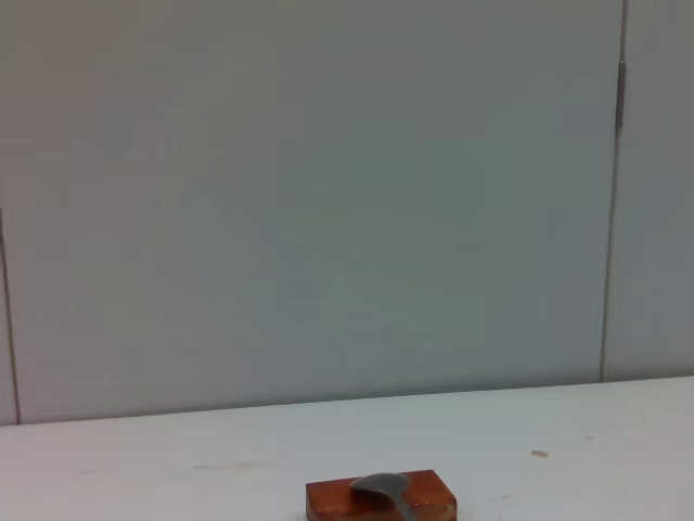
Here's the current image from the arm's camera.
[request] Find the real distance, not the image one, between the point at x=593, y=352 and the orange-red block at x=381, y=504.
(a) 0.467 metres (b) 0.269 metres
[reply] b
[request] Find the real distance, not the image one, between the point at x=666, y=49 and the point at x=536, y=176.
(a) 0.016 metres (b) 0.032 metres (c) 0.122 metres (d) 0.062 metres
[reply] c
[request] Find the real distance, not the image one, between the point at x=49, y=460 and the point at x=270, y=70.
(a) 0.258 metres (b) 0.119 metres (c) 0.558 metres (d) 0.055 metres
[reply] a
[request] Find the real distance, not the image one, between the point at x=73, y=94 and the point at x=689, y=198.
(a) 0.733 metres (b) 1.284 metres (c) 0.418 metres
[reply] c
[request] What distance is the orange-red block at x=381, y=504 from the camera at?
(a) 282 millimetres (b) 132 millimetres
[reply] a
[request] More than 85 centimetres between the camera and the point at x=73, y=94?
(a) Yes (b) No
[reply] b
